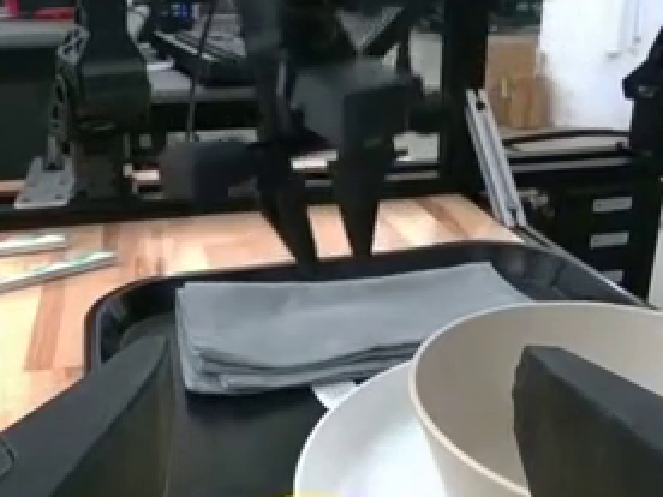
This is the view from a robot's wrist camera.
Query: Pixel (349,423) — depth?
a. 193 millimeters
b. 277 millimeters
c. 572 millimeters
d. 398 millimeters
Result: d. 398 millimeters
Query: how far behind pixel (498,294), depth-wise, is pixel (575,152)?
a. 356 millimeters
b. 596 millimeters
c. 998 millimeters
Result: a. 356 millimeters
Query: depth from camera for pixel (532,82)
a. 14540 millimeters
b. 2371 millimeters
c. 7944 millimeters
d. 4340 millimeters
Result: d. 4340 millimeters
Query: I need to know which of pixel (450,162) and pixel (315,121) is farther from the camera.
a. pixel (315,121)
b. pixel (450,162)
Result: b. pixel (450,162)
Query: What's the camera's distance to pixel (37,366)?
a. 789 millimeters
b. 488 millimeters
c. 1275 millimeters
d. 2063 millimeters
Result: b. 488 millimeters
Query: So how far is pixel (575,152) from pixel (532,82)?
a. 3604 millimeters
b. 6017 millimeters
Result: a. 3604 millimeters
